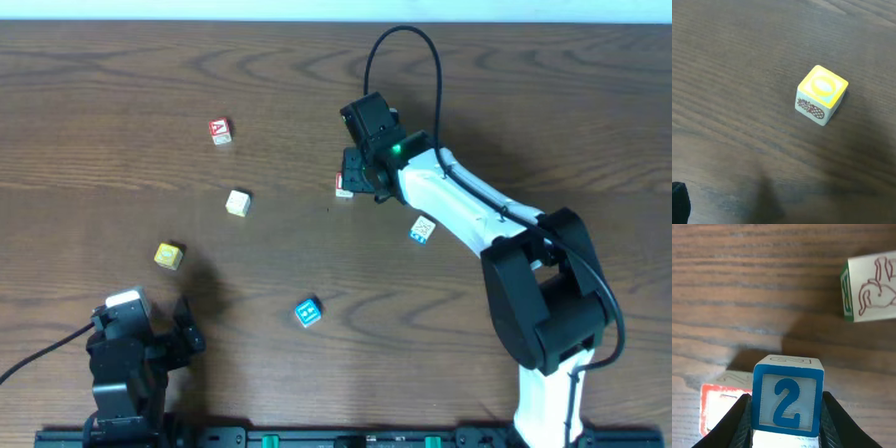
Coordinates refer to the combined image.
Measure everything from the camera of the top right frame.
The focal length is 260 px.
The z-distance from the camera to the yellow block at (822,95) is 18.6 centimetres.
Relative to the camera, pixel (839,190) sits at a depth of 18.3 centimetres.
Between pixel (749,84) and pixel (799,160), the object deeper in the scene is pixel (749,84).
Pixel (815,151) appears at a camera distance of 19.7 centimetres.
Pixel (888,74) is at a depth of 23.7 centimetres.
Pixel (869,128) lies at roughly 20.9 centimetres from the camera.
